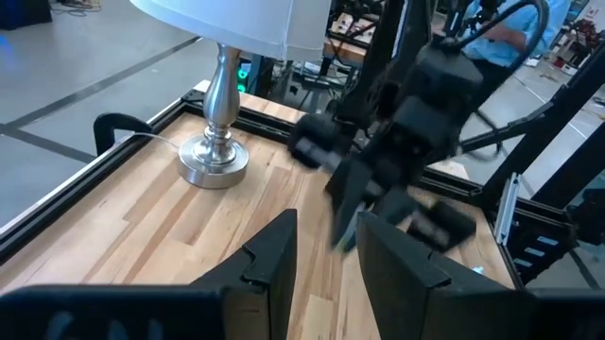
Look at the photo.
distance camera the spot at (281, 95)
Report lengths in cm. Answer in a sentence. From where the picture was taken, the spot at (281, 95) is about 242.1 cm away.
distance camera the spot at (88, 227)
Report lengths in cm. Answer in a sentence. From where the picture was taken, the spot at (88, 227) is about 42.6 cm away.
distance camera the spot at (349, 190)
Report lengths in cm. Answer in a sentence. From where the picture was taken, the spot at (349, 190) is about 26.8 cm away.
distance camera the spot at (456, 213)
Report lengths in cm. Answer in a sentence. From where the picture was taken, the spot at (456, 213) is about 28.1 cm away.
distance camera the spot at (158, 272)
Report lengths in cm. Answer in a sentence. From where the picture was taken, the spot at (158, 272) is about 40.3 cm away.
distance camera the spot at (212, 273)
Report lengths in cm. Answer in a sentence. From where the picture was taken, the spot at (212, 273) is about 6.3 cm away.
